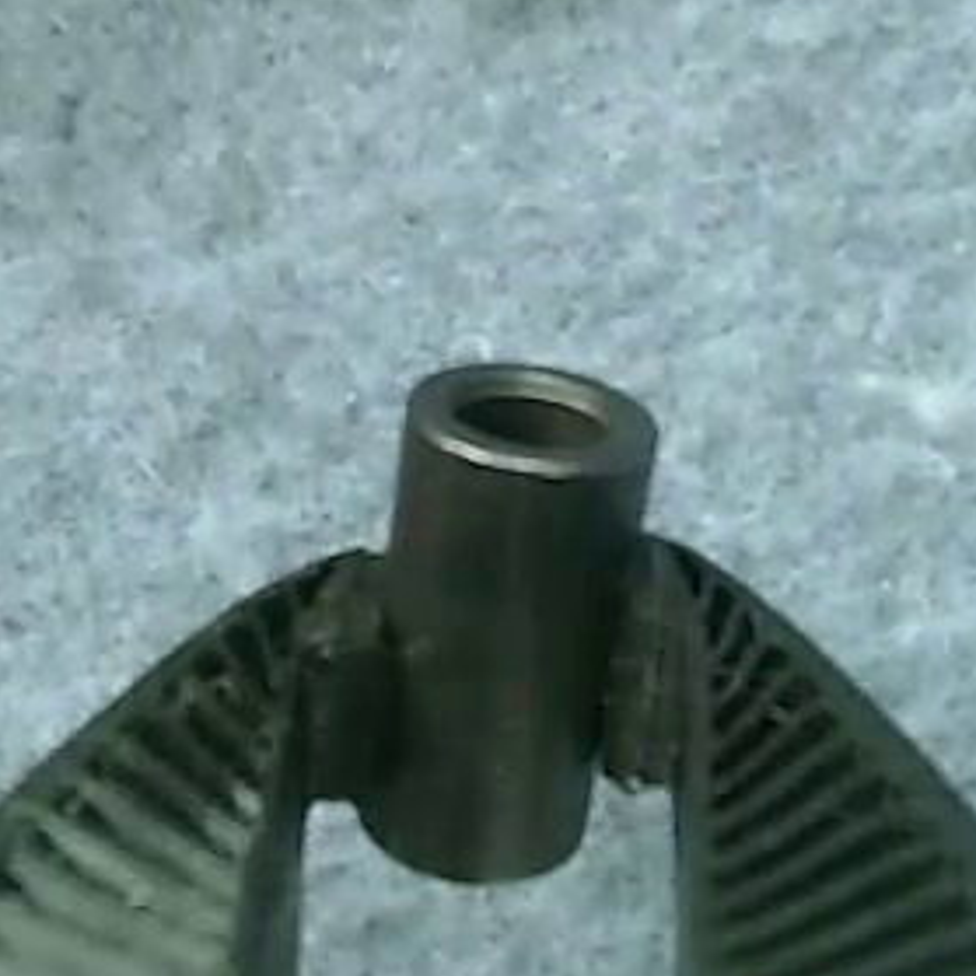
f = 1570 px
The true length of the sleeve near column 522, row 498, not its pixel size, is 4 centimetres.
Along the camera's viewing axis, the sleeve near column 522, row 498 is 10 centimetres out.
